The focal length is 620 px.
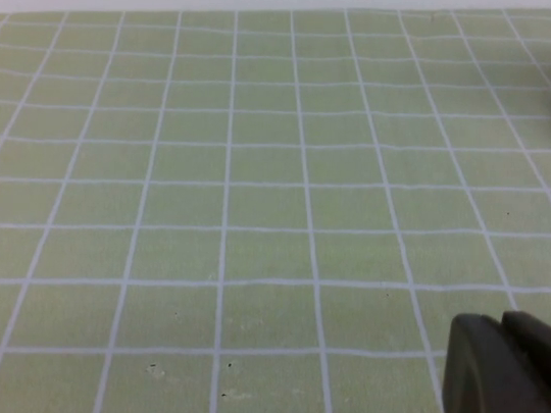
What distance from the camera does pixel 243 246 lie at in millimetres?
329

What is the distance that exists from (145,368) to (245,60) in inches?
11.10

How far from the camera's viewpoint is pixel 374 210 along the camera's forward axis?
0.360 metres

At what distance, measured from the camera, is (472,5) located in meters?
0.586

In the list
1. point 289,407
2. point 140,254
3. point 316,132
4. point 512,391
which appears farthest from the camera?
point 316,132

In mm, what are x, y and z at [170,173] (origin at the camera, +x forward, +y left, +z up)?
(369, 63, 20)

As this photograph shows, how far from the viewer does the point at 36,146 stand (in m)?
0.379

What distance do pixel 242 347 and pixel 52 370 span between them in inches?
3.25

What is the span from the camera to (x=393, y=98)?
1.487 feet

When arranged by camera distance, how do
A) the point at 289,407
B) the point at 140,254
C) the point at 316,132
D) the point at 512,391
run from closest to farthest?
the point at 512,391 < the point at 289,407 < the point at 140,254 < the point at 316,132

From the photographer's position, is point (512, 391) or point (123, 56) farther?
point (123, 56)

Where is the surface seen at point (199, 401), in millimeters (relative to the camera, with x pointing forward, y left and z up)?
(260, 32, -82)

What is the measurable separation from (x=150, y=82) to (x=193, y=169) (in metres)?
0.106

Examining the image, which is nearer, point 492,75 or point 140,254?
point 140,254

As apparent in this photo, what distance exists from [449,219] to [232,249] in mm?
127

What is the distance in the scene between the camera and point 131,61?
464mm

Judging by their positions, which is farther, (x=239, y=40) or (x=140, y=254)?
(x=239, y=40)

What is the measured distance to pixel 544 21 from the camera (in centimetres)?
56.7

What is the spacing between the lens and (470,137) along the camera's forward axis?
42.3cm

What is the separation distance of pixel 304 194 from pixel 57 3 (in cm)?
31.8

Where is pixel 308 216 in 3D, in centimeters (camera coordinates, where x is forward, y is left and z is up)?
(35.1, -1.9, -0.6)

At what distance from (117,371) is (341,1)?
0.417 meters

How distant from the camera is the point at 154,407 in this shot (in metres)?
0.256
